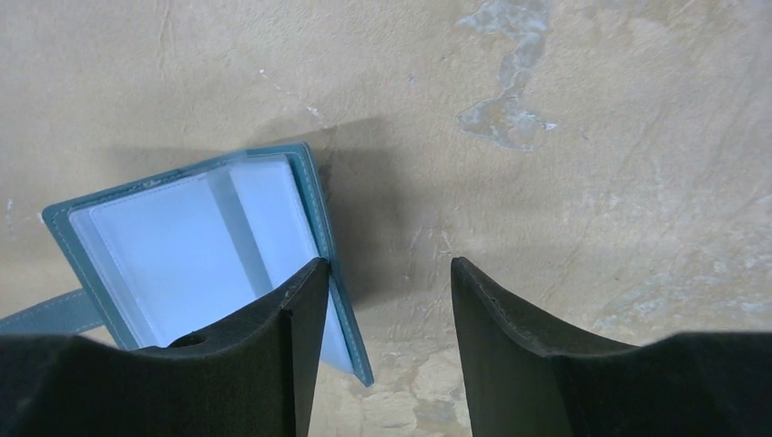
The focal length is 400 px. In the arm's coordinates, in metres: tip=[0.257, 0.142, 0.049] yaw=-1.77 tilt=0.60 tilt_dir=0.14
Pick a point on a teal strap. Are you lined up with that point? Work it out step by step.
Teal strap: pixel (66, 314)
Going straight down, the gripper lands at: (408, 230)
Gap right in the picture: about -0.152 m
Gap up in the picture: about -0.037 m
Picture right, in the arm's axes = (cos(yaw), sin(yaw)) = (cos(-1.77), sin(-1.77)) = (-0.198, -0.980)
Picture up, in the arm's axes = (-sin(yaw), cos(yaw)) = (0.980, -0.198)
Move = gap right * picture right + gap up * picture up = -0.152 * (-0.198, -0.980) + (-0.037) * (0.980, -0.198) = (-0.006, 0.156) m
Target = tip + move = (0.257, 0.142) + (-0.006, 0.156) = (0.251, 0.298) m
Distance to move = sqrt((-0.006)^2 + 0.156^2) = 0.156 m
Lined up (within 0.02 m)? 0.156 >= 0.02, so no
